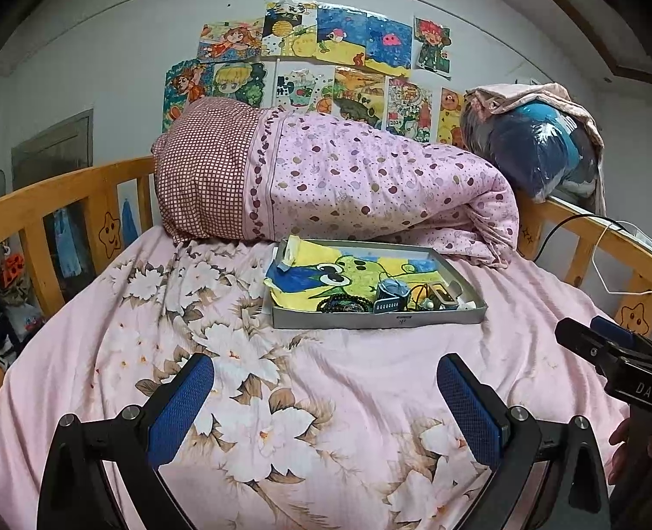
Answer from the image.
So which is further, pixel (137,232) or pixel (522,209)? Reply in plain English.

Comparing how far pixel (137,232) and pixel (522,209) are from the camera, the farther is pixel (137,232).

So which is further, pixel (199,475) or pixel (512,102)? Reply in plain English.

Comparing how far pixel (199,475) and pixel (512,102) are from the camera, the farther is pixel (512,102).

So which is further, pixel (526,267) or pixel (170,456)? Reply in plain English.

Comparing how far pixel (526,267) and pixel (170,456) are from the camera, the farther is pixel (526,267).

